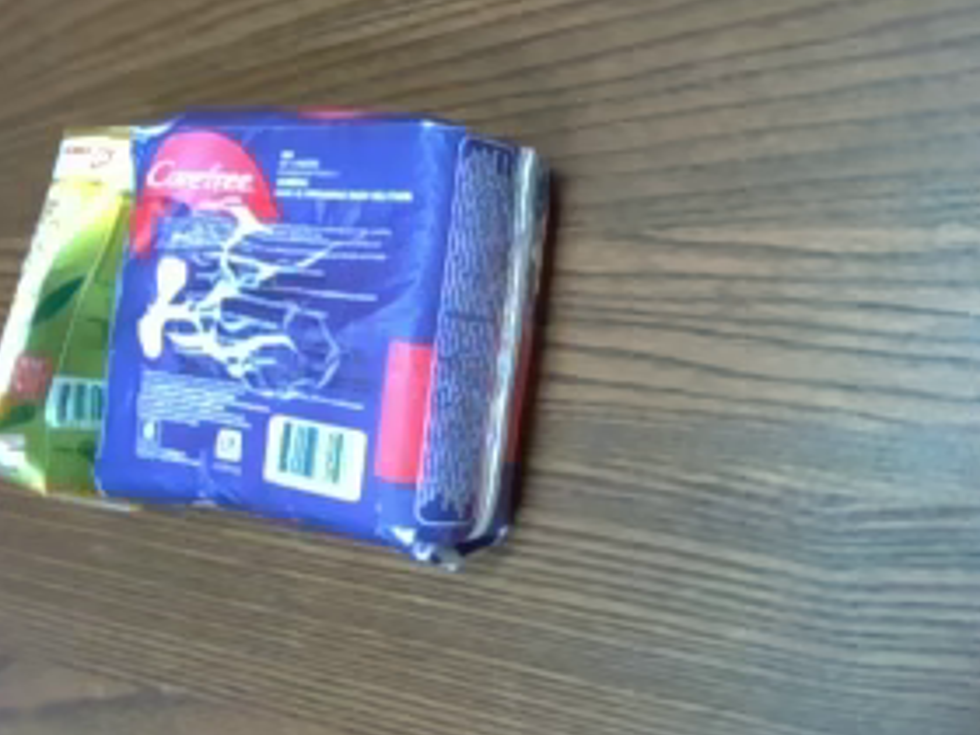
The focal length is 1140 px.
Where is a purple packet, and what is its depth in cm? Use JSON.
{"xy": [337, 232], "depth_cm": 32.5}
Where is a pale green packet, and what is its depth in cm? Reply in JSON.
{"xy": [43, 407], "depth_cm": 37.3}
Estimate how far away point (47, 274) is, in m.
0.401
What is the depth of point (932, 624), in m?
0.287
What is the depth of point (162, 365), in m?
0.345
